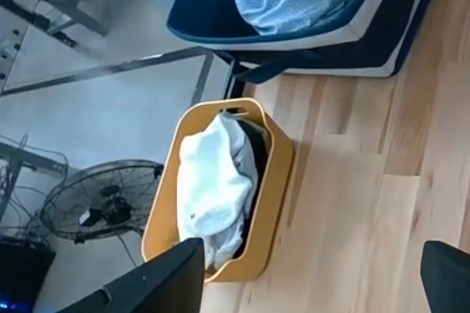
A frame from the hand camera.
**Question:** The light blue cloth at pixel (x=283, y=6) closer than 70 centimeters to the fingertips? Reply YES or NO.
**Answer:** YES

